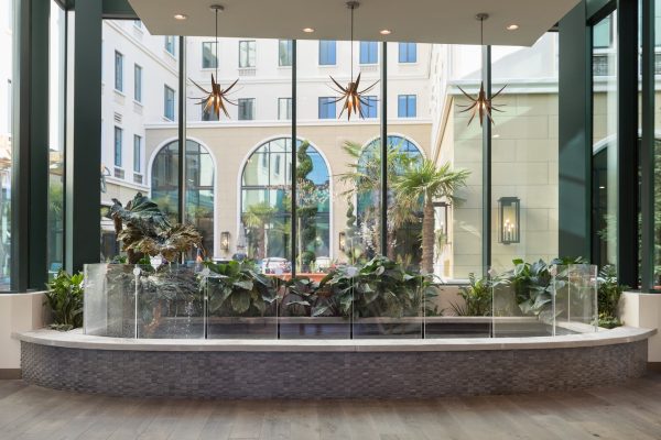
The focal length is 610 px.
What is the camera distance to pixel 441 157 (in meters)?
7.75

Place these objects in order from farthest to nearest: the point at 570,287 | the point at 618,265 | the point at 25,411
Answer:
1. the point at 618,265
2. the point at 570,287
3. the point at 25,411

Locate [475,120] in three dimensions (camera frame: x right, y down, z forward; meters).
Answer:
(1.90, -1.31, 7.96)

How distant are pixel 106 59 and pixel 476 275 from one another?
519 cm

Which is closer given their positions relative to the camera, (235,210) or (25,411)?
(25,411)

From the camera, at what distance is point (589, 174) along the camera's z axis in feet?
24.6

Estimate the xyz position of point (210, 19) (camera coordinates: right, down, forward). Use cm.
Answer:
(-119, -200, 605)

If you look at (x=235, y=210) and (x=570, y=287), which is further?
(x=235, y=210)

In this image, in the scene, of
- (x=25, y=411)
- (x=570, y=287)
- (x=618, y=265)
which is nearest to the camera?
(x=25, y=411)

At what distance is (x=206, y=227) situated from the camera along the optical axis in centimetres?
762

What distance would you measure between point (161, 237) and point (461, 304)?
335 centimetres

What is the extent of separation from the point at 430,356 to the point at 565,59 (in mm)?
4677

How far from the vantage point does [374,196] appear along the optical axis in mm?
7668

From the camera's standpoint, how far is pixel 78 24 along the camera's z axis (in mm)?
6934

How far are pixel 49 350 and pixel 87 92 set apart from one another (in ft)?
10.1

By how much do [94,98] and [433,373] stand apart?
485cm

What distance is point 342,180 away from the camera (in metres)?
7.68

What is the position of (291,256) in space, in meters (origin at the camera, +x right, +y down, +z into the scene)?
(-0.49, 0.46, 7.59)

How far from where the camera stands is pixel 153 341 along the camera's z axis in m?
5.00

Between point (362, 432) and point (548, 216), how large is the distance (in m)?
4.75

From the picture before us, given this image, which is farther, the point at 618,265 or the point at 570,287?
the point at 618,265

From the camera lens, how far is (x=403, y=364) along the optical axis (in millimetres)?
4980

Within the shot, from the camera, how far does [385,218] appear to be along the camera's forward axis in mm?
7598
